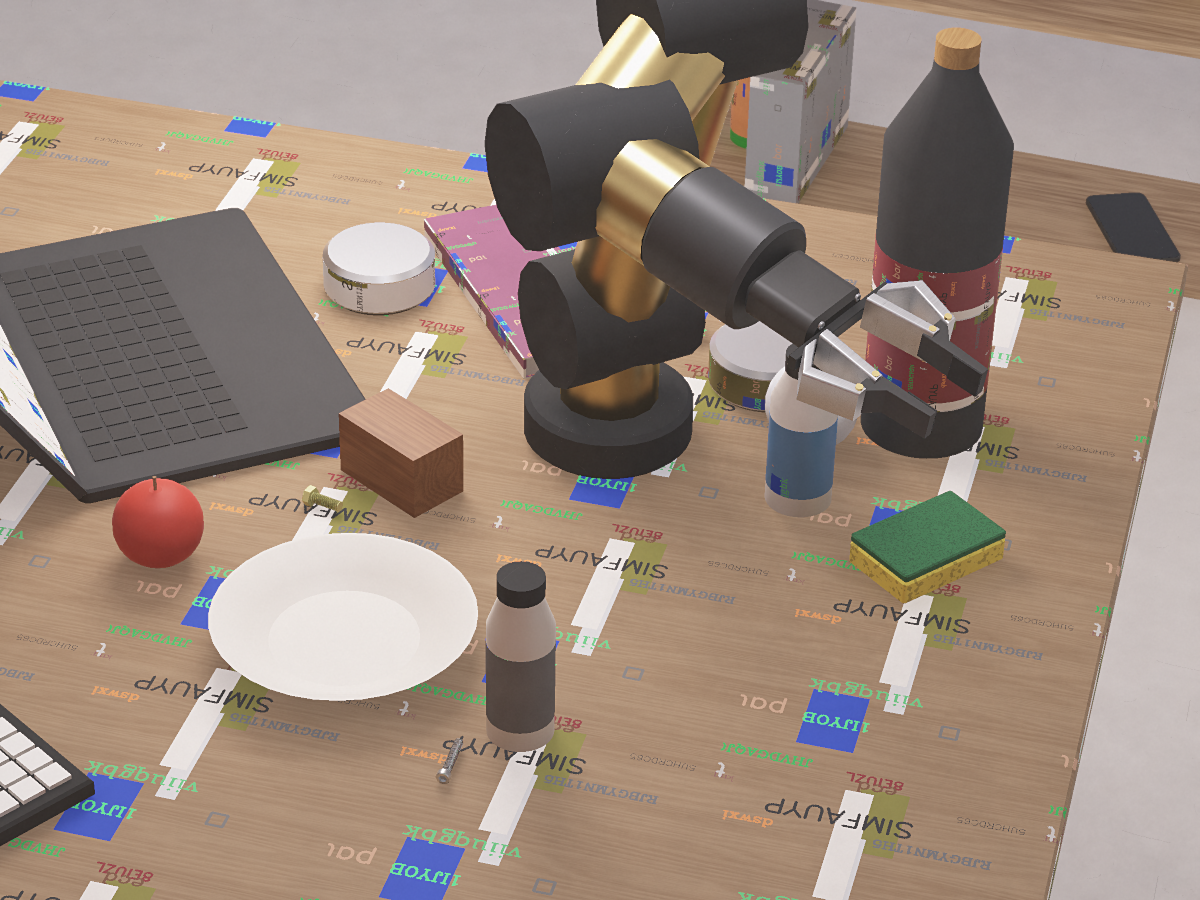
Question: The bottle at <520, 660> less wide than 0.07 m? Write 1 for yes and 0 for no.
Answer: 1

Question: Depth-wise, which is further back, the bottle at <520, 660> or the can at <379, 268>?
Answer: can

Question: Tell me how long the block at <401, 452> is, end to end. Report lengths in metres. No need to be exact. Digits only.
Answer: 0.1

